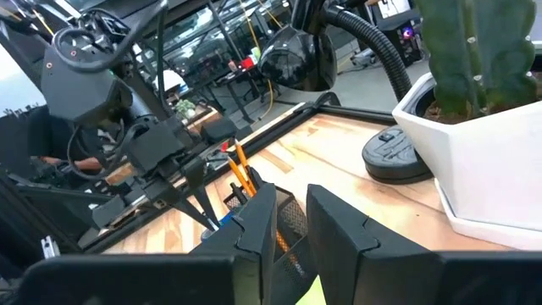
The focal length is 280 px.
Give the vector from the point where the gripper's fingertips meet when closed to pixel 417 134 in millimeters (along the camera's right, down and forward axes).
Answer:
(119, -33, 132)

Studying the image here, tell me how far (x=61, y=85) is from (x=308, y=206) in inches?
10.34

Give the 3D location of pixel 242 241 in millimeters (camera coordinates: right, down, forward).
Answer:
(-6, 21, 63)

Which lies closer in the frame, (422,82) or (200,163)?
(422,82)

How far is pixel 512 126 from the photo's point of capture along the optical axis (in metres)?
0.179

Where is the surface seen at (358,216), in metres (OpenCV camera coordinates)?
(0.025, 0.019, 0.078)

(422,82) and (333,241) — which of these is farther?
(422,82)

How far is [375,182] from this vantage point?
1.335 feet

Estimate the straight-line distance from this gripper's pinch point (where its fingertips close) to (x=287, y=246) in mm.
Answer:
213

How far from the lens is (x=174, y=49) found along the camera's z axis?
440.2 cm

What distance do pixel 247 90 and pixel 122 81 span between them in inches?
180.36

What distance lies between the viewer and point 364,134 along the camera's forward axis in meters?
0.547

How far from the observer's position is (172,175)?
1.042ft

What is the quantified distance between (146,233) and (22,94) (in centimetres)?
365.1

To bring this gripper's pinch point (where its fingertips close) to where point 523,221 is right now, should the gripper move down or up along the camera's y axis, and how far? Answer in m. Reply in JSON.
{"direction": "down", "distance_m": 0.039}

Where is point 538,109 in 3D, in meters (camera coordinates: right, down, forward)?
(0.167, -0.025, 0.170)

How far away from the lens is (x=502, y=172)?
20.1 cm

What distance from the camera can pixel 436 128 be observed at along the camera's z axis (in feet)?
0.676

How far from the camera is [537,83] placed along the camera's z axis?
198 mm

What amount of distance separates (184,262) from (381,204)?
14.55 inches

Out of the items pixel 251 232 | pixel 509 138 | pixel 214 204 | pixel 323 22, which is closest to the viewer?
pixel 251 232

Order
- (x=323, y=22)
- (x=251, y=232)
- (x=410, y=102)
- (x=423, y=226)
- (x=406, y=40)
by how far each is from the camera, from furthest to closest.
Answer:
1. (x=406, y=40)
2. (x=323, y=22)
3. (x=423, y=226)
4. (x=410, y=102)
5. (x=251, y=232)

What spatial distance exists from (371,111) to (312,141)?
0.475 feet

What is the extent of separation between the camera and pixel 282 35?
0.413 meters

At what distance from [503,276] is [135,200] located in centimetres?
33.8

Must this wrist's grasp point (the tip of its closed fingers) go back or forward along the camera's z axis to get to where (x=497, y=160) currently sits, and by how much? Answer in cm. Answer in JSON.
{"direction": "forward", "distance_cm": 8.7}

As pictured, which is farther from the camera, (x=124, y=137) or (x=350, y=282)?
(x=124, y=137)
